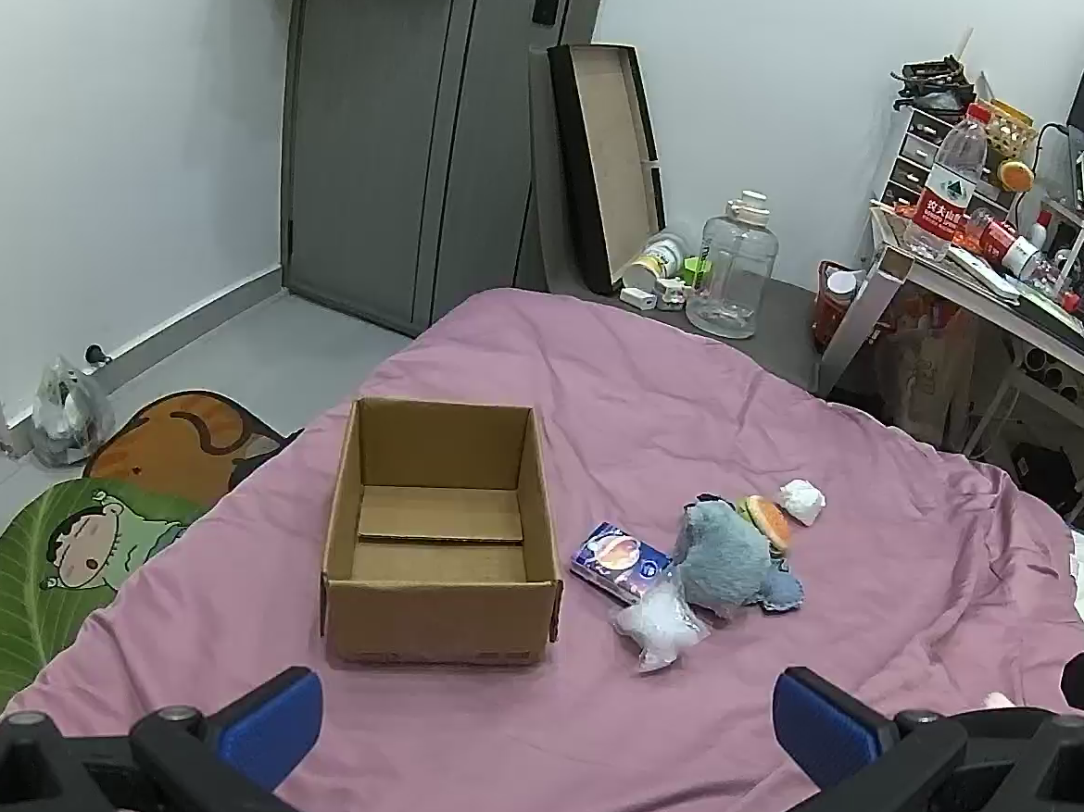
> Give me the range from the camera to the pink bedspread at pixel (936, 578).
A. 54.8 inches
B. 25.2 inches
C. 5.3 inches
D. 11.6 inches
B
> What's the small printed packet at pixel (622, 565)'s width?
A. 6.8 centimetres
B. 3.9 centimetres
A
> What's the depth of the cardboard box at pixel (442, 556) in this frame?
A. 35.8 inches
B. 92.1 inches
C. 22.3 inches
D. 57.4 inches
C
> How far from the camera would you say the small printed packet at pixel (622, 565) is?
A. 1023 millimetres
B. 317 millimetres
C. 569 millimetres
C
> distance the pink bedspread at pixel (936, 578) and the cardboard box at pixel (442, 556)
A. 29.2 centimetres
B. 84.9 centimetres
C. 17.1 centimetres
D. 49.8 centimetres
D
